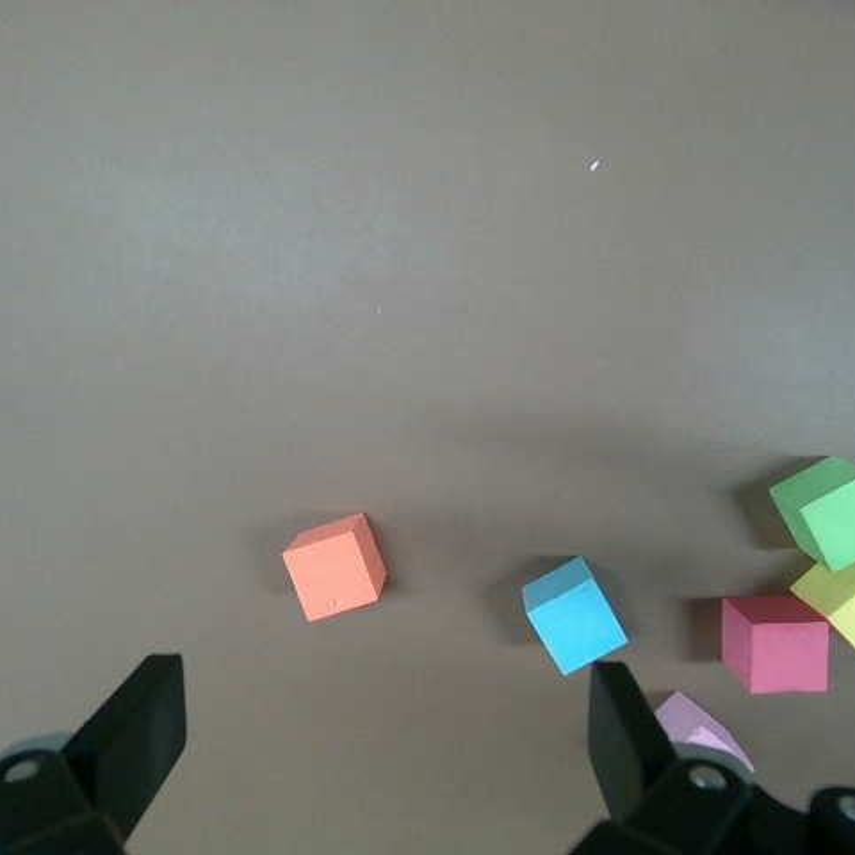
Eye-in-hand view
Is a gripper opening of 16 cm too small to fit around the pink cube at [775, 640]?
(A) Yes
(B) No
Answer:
B
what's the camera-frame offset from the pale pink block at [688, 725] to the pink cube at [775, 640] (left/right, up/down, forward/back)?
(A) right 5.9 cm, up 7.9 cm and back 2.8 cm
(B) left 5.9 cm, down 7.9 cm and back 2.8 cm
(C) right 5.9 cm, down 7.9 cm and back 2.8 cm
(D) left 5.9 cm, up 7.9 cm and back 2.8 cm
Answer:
A
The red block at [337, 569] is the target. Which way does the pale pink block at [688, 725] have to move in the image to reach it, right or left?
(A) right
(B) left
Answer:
B
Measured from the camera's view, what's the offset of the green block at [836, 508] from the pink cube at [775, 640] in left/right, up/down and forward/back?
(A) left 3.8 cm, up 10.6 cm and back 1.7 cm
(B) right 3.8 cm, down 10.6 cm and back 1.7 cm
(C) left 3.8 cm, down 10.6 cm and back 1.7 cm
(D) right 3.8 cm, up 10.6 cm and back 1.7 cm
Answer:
D
